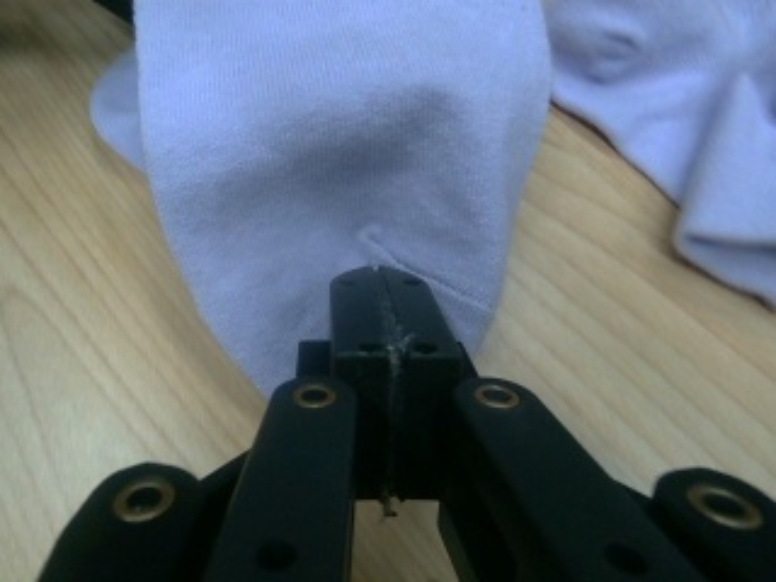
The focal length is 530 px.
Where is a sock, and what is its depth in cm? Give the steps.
Pixel: (343, 115)
Edge pixels: (153, 196), (520, 196)
Size in pixels = 520 − 153 = 367 px
Actual size ≈ 6.3 cm
Distance from the camera = focal length × actual size ÷ size in pixels = 530 × 6.3 ÷ 367 = 9.1 cm
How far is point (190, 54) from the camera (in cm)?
8.3
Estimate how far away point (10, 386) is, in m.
0.110
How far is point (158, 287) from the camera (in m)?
0.119
